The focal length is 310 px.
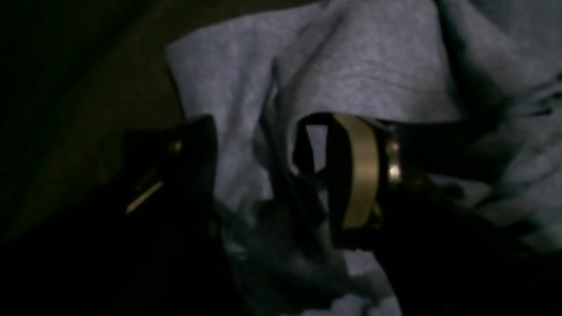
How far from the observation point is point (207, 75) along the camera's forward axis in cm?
14.7

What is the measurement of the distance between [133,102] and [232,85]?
0.06m

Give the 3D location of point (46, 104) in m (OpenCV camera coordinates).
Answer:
(-0.125, -0.028, 0.165)

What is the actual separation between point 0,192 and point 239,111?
5.34 inches

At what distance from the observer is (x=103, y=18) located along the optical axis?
0.17 metres

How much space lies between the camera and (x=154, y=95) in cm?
16.8

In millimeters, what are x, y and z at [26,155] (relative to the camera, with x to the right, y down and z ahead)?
(-135, -1, 164)

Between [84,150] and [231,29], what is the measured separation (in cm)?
10.1

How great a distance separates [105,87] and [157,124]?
0.03 metres

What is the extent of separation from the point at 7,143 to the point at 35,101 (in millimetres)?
27

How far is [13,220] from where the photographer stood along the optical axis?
0.535 feet

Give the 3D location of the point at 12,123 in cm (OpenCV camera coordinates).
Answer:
(-14.4, -1.9, 16.5)

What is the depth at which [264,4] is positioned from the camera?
0.17 metres

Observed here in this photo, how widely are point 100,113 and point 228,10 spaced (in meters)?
0.09

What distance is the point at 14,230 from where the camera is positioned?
163 mm

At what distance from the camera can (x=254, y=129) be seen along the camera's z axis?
0.489 feet

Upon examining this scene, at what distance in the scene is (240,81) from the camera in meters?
0.15

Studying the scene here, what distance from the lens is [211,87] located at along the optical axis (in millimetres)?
147
